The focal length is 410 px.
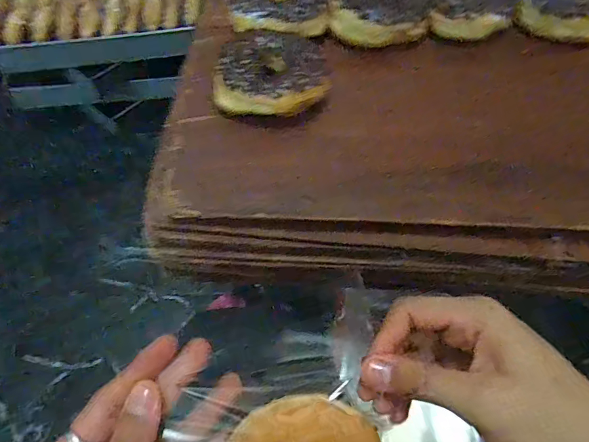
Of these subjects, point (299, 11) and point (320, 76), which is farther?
point (299, 11)

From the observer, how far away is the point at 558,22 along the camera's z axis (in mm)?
439

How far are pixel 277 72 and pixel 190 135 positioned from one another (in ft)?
0.305

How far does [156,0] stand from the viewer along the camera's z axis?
2.701 feet

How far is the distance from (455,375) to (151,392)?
160 mm

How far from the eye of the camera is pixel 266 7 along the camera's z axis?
1.325 ft

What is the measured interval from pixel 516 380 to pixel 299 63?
282mm

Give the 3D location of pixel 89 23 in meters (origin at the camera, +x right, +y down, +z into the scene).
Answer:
(-0.403, -0.387, 0.792)

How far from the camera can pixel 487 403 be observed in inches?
8.29

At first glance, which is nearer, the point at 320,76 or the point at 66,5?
the point at 320,76

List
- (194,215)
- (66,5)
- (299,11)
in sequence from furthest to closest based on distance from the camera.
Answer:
(66,5), (299,11), (194,215)

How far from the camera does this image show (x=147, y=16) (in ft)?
2.652

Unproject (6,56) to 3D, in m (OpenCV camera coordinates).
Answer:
(-0.579, -0.330, 0.802)

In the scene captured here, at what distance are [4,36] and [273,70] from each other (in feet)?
2.389

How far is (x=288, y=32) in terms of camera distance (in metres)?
0.399

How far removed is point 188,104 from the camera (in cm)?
38.4

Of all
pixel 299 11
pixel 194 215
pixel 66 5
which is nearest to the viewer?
pixel 194 215

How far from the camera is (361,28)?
1.340 feet

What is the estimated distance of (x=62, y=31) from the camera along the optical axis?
77.3cm

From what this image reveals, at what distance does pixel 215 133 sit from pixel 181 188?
0.062m

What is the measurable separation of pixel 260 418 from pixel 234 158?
0.214 meters

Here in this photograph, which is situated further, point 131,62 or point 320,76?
point 131,62

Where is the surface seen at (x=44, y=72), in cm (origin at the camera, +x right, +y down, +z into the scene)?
(-52.8, -31.4, 84.8)
